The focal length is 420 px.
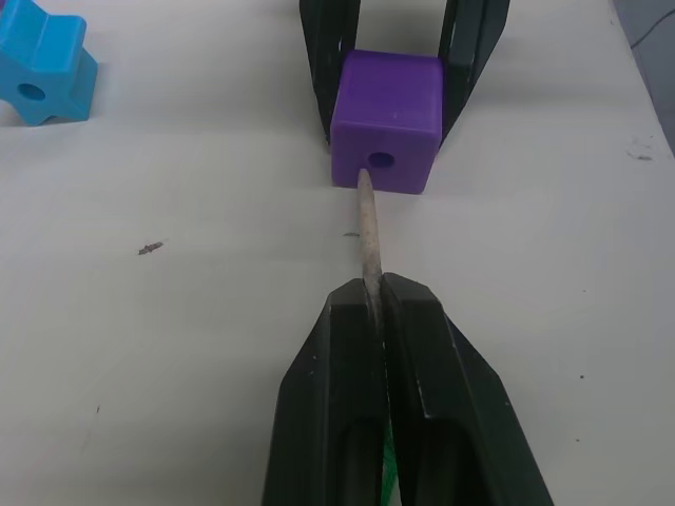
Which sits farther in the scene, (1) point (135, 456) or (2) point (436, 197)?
(2) point (436, 197)

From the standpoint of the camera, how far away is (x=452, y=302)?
113mm

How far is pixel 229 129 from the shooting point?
14.4cm

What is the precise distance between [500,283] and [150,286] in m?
0.099

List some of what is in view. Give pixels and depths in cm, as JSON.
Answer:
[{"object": "purple cube", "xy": [387, 105], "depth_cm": 10.9}]

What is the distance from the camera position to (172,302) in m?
0.116

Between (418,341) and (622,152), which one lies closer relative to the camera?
(418,341)

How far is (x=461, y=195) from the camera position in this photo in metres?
0.129

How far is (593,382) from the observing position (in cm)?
10.3

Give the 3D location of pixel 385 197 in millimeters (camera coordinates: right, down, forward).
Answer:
(15, -17, 129)

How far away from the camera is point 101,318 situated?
0.378ft

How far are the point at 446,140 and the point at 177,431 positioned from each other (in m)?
0.117

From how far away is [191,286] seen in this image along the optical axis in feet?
0.388

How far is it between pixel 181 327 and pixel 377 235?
2.35 inches

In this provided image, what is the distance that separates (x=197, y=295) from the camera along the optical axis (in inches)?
4.61

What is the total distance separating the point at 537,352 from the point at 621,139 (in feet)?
0.270

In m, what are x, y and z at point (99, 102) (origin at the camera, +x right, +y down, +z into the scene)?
(-0.089, -0.055, 0.153)

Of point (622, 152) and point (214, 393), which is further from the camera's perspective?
point (622, 152)
